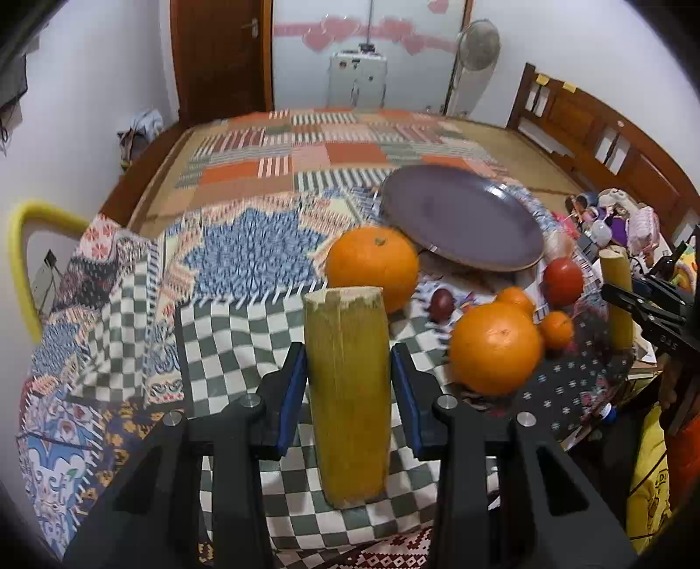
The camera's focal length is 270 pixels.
the depth at the spot at pixel (166,349)? Round it. Don't use digits.
seventeen centimetres

Say the depth of the spot at pixel (486,401). Round it. Don't use digits.
sixteen centimetres

What's the z-distance of the spot at pixel (477,241) from the camera? Round it. Don't use digits.
twenty-five centimetres

Which lies at a shorter distance from the camera: the spot at pixel (532,189) or the spot at pixel (305,255)?
the spot at pixel (305,255)

What's the depth of the spot at pixel (577,276) in this frame? Round it. Don't use digits.
nineteen centimetres

camera to the spot at pixel (314,278) distance pls
Round it. Don't use digits.
twenty-two centimetres

The spot at pixel (477,241) from the spot at pixel (166,349), distance? Round it. Don't use digits.
thirty centimetres

